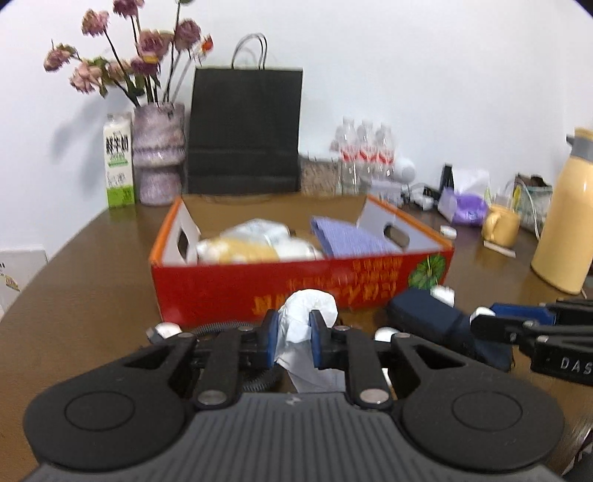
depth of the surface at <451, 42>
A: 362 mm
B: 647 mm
B
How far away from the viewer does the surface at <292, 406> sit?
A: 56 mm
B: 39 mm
A
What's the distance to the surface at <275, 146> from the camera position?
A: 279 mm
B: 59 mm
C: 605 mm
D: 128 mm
C
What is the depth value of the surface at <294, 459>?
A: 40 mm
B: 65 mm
A
